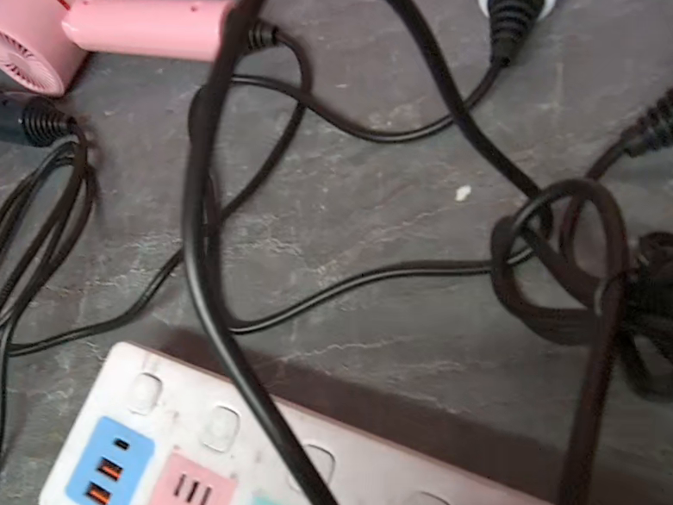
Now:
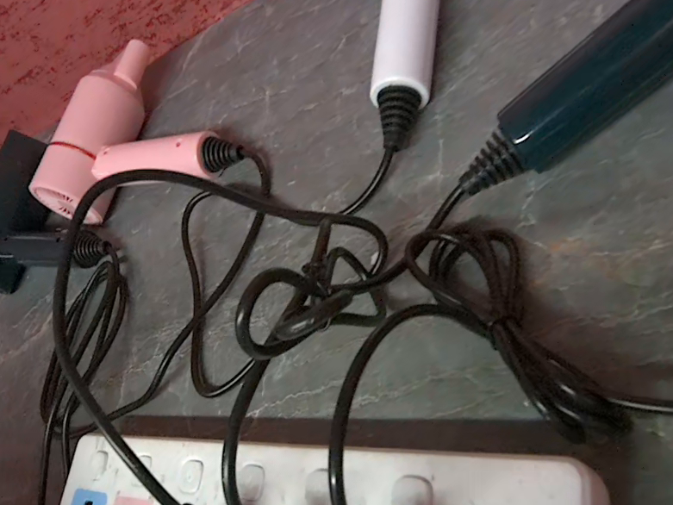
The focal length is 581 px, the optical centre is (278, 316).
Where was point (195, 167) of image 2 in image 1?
[215, 42]
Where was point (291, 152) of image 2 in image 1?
[343, 49]
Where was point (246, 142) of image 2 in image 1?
[280, 26]
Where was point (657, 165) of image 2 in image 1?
out of view
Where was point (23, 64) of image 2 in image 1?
out of view
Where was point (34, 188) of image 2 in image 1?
out of view
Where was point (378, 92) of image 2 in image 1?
out of view
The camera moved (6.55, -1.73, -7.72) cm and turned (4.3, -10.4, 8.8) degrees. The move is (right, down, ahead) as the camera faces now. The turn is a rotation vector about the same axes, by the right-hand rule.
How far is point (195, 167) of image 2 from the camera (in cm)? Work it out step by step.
In image 1: (215, 42)
Lens distortion: small, but non-square pixels can throw off triangulation
Depth ~ 42.5 cm
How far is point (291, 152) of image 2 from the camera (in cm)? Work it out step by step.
In image 1: (343, 49)
Lens distortion: small, but non-square pixels can throw off triangulation
Depth ~ 39.8 cm
